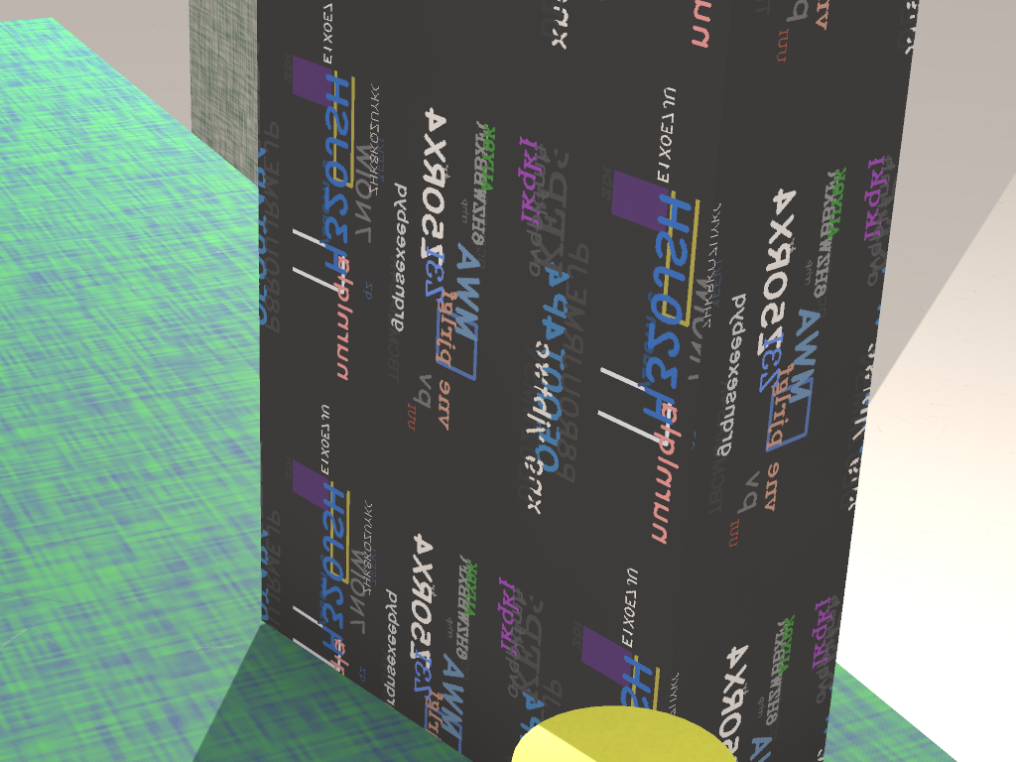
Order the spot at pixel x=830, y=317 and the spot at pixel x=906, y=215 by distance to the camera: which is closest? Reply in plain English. The spot at pixel x=830, y=317 is nearer.
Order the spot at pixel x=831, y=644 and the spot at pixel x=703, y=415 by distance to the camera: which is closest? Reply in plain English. The spot at pixel x=703, y=415 is nearer.
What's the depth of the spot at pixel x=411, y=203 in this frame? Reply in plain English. 46.7 centimeters, roughly.
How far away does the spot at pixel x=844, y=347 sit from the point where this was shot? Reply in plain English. That's 44.5 centimeters.
